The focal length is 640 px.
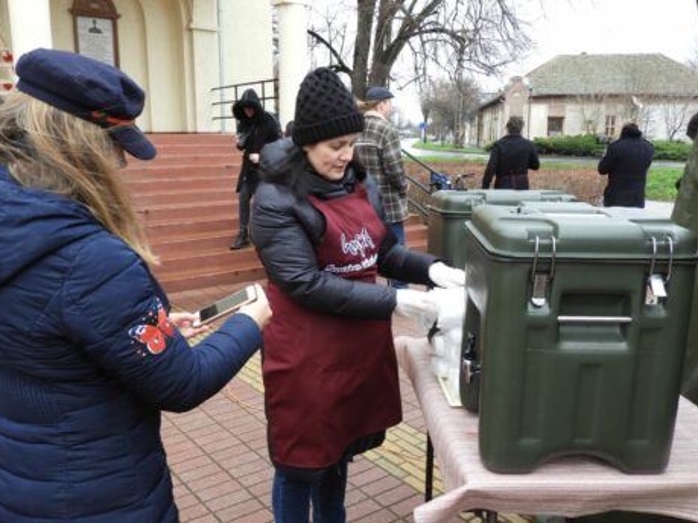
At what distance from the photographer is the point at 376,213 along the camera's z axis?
2204mm

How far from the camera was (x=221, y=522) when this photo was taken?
299cm

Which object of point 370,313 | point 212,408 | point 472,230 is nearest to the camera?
point 472,230

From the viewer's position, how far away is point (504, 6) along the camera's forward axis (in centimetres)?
1613

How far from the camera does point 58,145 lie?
4.18 ft

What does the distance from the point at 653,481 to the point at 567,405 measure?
28 centimetres

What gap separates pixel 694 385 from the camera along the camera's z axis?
2.32 metres

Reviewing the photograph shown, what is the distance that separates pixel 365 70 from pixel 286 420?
17828mm

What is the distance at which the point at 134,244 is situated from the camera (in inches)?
55.3

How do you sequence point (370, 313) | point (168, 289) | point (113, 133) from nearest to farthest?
point (113, 133) < point (370, 313) < point (168, 289)

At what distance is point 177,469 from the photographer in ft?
11.5

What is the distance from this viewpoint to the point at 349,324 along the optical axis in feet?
6.78

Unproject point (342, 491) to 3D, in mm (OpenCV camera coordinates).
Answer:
(-22, 865, 2411)

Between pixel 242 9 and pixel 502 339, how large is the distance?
42.4 ft

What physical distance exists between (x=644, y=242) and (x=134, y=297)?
3.49 feet

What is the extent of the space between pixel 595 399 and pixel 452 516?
0.42 metres

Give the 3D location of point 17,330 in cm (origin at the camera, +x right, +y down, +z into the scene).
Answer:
(-63, 13, 125)

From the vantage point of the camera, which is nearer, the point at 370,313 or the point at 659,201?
the point at 370,313

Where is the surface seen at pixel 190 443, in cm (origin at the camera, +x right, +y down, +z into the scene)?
(-93, 107, 380)

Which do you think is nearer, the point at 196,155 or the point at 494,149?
the point at 494,149

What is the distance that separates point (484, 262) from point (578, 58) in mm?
67591

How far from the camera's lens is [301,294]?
194cm

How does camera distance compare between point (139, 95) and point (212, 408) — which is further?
point (212, 408)
